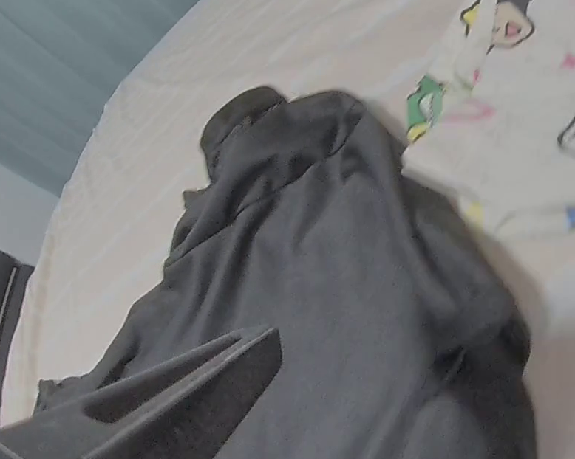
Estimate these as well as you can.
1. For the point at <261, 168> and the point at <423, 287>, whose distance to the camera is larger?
point at <261, 168>
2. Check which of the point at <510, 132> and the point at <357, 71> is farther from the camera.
point at <357, 71>
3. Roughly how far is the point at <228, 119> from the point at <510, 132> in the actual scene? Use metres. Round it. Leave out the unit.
0.19
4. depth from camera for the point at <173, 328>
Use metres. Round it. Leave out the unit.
0.25
